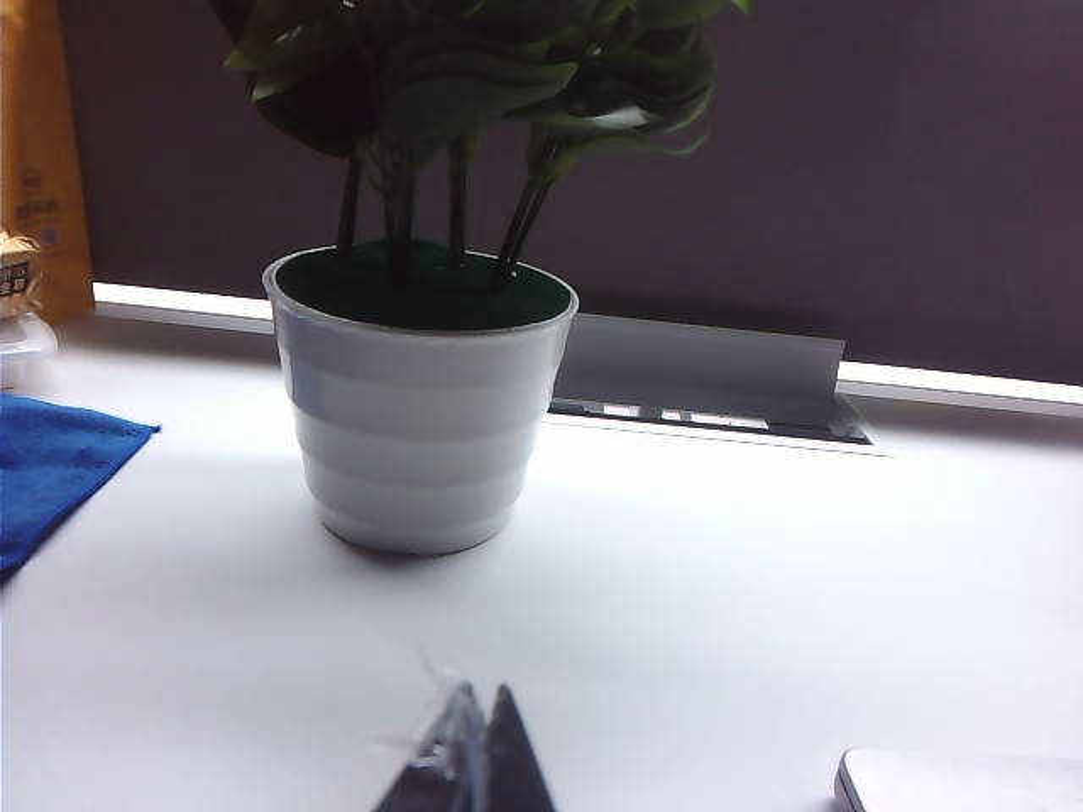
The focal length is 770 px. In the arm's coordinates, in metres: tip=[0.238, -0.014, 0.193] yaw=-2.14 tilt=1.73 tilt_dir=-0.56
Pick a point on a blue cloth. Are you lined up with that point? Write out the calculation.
Blue cloth: pixel (53, 466)
Going straight down, the gripper lands: below the picture
Gap right in the picture ≈ -0.271 m
Gap up in the picture ≈ 0.330 m
Picture right, in the arm's axes = (cos(yaw), sin(yaw)) = (cos(-2.14), sin(-2.14)) = (-0.539, -0.842)
Picture up, in the arm's axes = (-sin(yaw), cos(yaw)) = (0.842, -0.539)
Move = gap right × picture right + gap up × picture up = -0.271 × (-0.539, -0.842) + 0.330 × (0.842, -0.539) = (0.424, 0.050) m
Target = tip + move = (0.238, -0.014) + (0.424, 0.050) = (0.662, 0.036) m
Distance to move = √(0.424² + 0.050²) = 0.427 m
Lined up (within 0.02 m)? 0.427 ≥ 0.02, so no
